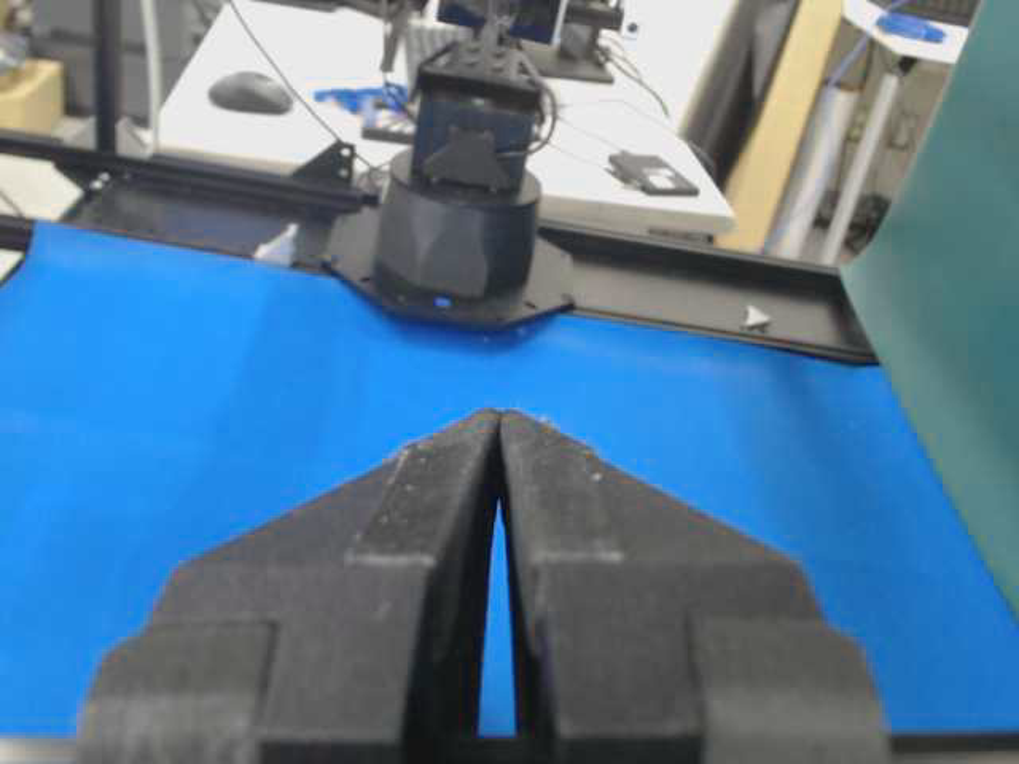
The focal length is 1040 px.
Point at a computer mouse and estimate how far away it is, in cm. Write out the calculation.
Pixel: (252, 94)
Edges: (211, 88), (290, 96)
Span in the image = √((290 - 211)² + (96 - 88)²) = 79 px
Actual span ≈ 8.0 cm
Depth = focal length × actual span / span in the image = 1040 × 8.0 / 79 = 105.3 cm
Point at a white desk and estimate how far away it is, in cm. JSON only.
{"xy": [273, 129], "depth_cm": 103.1}
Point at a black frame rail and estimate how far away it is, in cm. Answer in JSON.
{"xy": [701, 293], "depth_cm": 81.4}
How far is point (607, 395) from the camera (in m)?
0.645
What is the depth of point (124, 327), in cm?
62.6
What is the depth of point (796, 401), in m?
0.679
